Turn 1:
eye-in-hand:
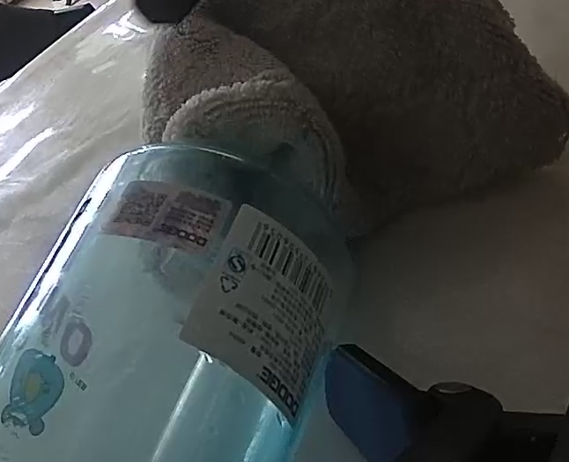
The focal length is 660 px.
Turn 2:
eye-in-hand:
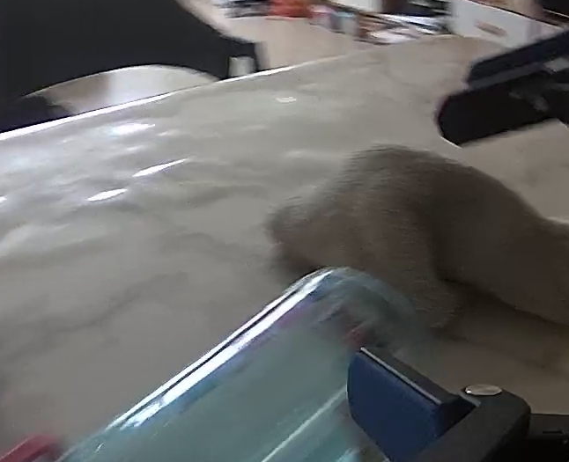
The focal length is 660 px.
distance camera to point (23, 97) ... 1.067 m.
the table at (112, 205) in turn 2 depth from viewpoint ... 0.399 m.
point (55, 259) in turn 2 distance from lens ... 0.346 m.
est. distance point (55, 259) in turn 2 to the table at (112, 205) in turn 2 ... 0.064 m.
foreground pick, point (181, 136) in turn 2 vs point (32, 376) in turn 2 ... Point (32, 376) in turn 2.
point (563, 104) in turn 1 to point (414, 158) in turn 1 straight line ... 0.049 m.
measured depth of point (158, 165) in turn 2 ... 0.449 m.
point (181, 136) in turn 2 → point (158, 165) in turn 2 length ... 0.048 m.
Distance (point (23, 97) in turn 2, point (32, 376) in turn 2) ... 0.920 m.
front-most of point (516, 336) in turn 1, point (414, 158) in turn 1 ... Point (516, 336) in turn 1.
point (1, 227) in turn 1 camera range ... 0.277 m.
